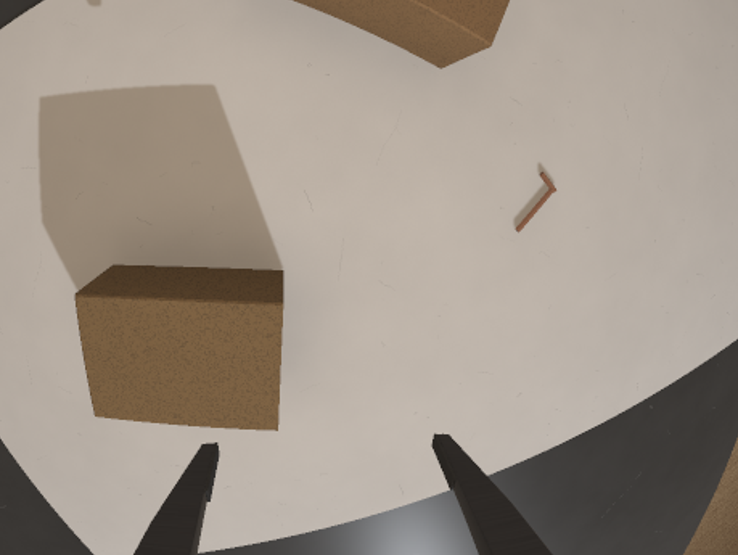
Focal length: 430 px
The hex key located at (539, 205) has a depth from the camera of 8.4 inches.
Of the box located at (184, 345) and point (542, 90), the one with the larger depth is point (542, 90).
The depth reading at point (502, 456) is 10.4 inches.
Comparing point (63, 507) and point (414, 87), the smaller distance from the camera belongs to point (414, 87).
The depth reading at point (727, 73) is 8.5 inches.
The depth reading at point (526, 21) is 7.3 inches.
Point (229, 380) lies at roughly 6.4 inches from the camera.
